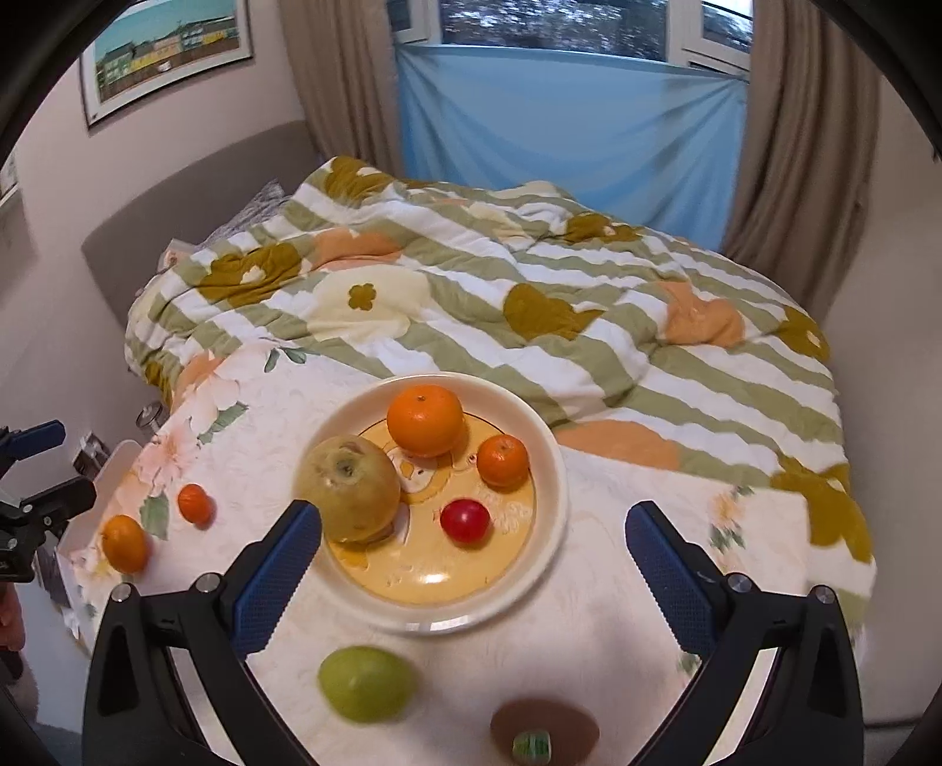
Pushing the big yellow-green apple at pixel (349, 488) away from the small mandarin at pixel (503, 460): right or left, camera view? left
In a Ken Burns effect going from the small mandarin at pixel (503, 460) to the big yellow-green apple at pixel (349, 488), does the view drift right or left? left
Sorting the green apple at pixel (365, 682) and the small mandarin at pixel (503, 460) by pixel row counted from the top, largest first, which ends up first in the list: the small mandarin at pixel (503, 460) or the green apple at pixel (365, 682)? the green apple
